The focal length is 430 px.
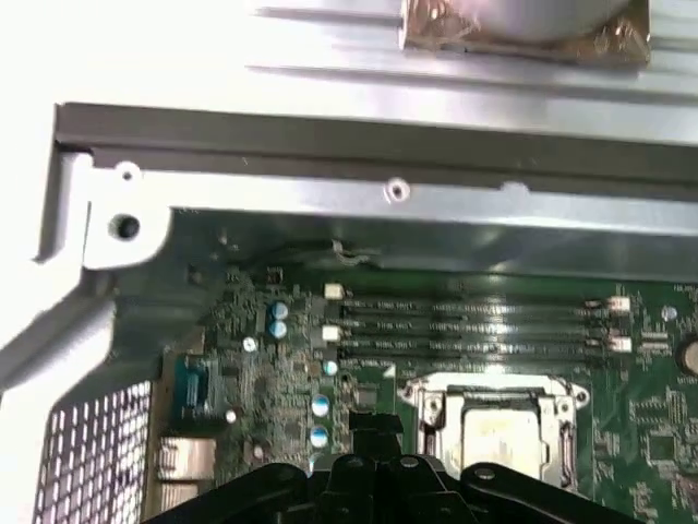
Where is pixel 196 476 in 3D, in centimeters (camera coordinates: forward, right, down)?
(18.9, -6.6, 9.2)

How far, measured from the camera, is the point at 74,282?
0.256 feet

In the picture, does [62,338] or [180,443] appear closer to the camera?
[62,338]

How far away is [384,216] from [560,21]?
0.829ft

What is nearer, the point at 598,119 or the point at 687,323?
the point at 687,323

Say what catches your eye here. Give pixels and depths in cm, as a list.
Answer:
- case wall (328,135): 8.2 cm

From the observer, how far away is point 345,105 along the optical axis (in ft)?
0.852

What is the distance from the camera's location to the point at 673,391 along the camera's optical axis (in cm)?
23.6

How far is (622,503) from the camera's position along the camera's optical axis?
0.227 meters

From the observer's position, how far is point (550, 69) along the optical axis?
280mm

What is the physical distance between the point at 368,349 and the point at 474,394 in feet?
0.198

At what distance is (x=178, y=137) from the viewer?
8.0 centimetres

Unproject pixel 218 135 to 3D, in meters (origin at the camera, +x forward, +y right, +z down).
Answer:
(0.080, -0.024, -0.025)

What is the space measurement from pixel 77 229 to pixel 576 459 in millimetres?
253

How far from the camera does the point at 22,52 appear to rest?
24.5cm

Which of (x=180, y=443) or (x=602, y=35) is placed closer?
(x=180, y=443)

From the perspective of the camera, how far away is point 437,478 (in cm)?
10.7
